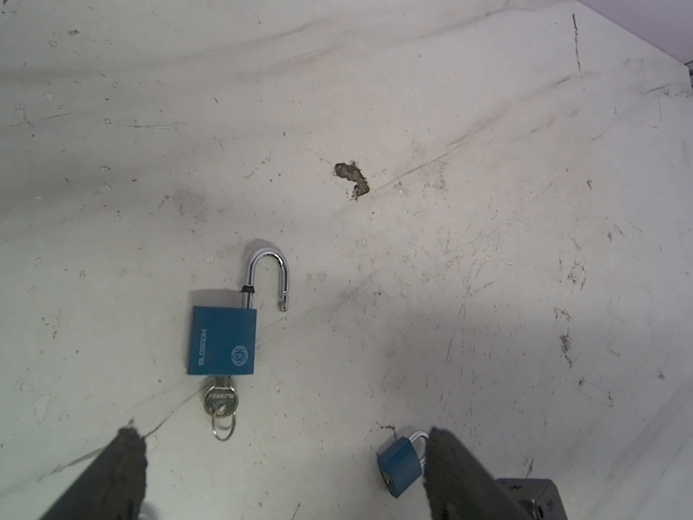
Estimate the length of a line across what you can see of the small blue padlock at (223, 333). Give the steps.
Physical span ≈ 3.8 cm
Edge pixels: (192, 320), (255, 348)
Apparent span = √((255 − 192)² + (348 − 320)²) = 69 px
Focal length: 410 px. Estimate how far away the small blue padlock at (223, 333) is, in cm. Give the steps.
Distance = focal length × physical span / apparent span = 410 × 3.8 / 69 = 22.6 cm
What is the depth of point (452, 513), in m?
0.082
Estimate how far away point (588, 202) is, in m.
0.425
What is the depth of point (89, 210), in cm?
22.2
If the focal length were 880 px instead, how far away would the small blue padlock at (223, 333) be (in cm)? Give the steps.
Distance = focal length × physical span / apparent span = 880 × 3.8 / 69 = 48.5 cm
